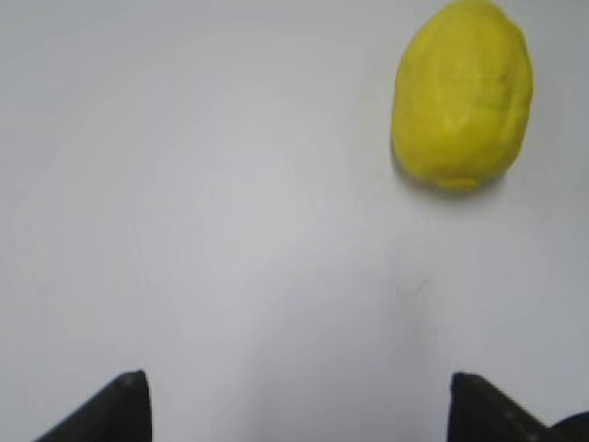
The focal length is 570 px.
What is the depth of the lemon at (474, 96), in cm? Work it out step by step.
Physical size ≈ 5.6 cm
Edge pixels: (395, 88), (531, 103)
Size in pixels = √((531 - 395)² + (103 - 88)²) = 137 px
Depth = focal length × physical size / size in pixels = 570 × 5.6 / 137 = 23.3 cm
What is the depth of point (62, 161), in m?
0.312
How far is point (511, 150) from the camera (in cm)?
24.1
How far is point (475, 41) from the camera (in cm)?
22.6
